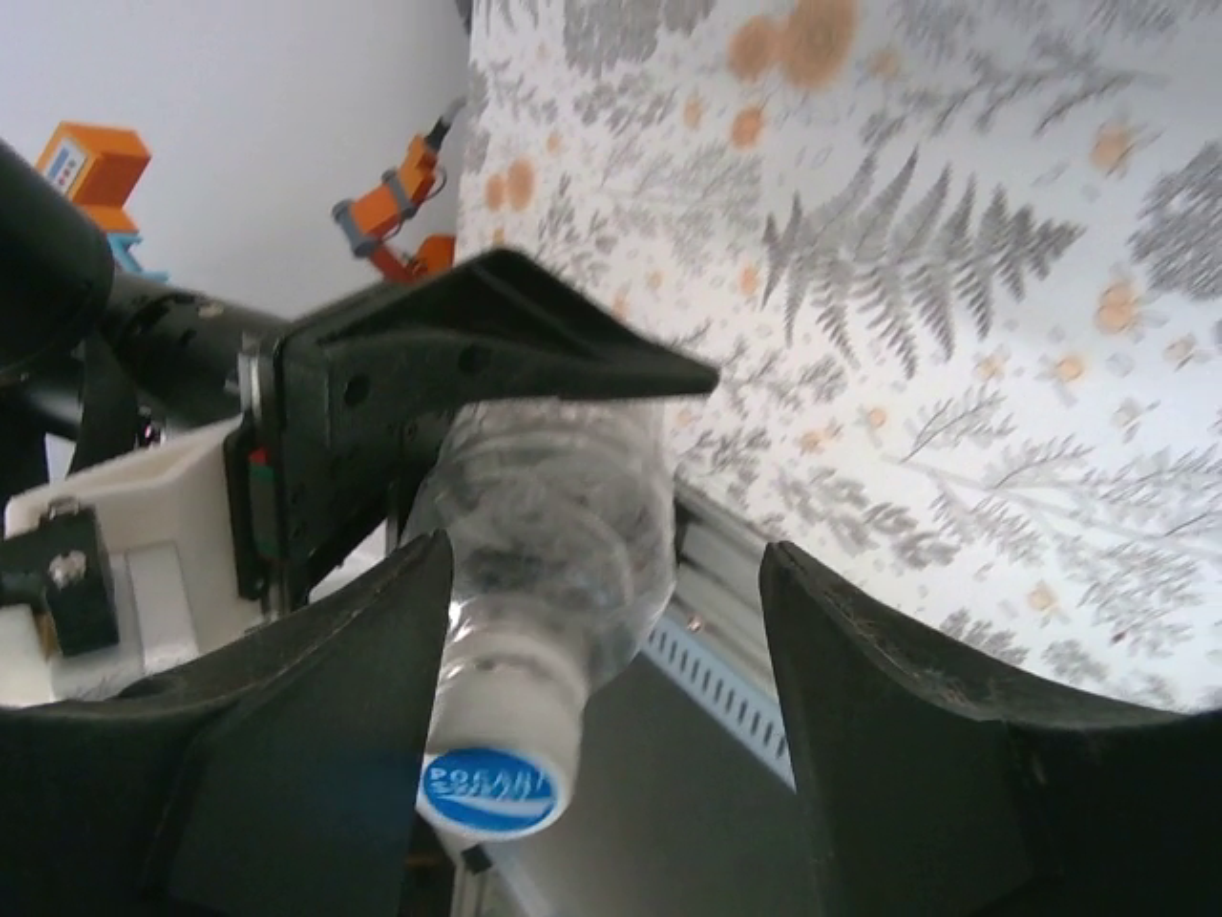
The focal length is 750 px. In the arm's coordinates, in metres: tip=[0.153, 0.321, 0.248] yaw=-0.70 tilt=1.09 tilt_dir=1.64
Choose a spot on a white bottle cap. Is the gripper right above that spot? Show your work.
White bottle cap: at (493, 768)
Where the gripper would land: (1100, 442)
Offset right in the image: about 0.010 m (as if seen from straight overhead; perspective puts the point's pixel left of the landing spot)
Offset up in the image: about -0.030 m
Image right, in the arm's axes = (cos(yaw), sin(yaw)) = (cos(-0.70), sin(-0.70)) = (0.765, -0.644)
Image up, in the arm's axes = (-sin(yaw), cos(yaw)) = (0.644, 0.765)
Move = offset right * image right + offset up * image up = 0.010 * (0.765, -0.644) + (-0.030) * (0.644, 0.765) = (-0.012, -0.029) m
Goal = tip + move = (0.153, 0.321) + (-0.012, -0.029) = (0.141, 0.292) m
Length of the move = sqrt((-0.012)^2 + (-0.029)^2) = 0.031 m
Lined up (within 0.02 m)? 0.031 >= 0.02, so no
